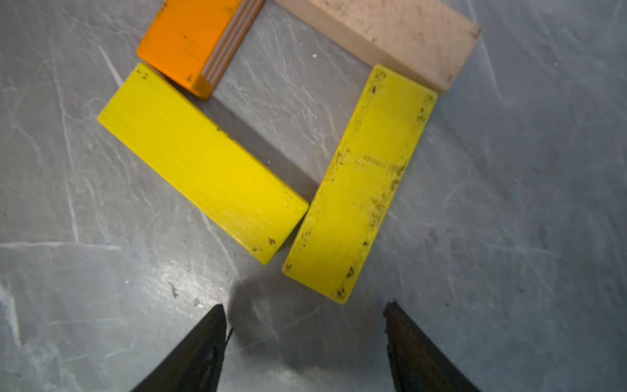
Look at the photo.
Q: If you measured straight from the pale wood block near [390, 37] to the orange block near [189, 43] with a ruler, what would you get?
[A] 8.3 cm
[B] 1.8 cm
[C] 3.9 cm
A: A
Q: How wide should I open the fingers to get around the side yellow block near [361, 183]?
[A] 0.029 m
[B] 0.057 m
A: A
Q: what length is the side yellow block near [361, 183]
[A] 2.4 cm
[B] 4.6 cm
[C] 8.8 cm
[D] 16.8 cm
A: C
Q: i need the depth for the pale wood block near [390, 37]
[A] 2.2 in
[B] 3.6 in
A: B
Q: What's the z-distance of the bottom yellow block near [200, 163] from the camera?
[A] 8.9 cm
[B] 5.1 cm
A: A
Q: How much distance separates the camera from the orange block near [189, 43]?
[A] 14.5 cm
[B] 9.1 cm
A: B
